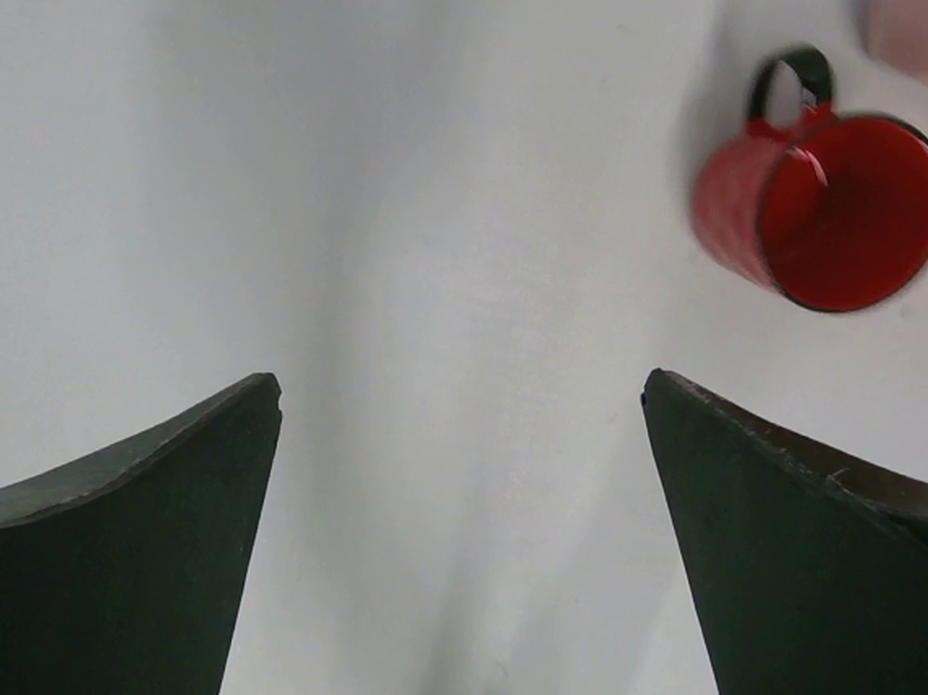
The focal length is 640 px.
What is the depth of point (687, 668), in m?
0.433
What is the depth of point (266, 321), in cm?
36.1
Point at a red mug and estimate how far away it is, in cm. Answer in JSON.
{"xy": [823, 209], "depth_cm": 34.4}
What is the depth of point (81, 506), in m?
0.074
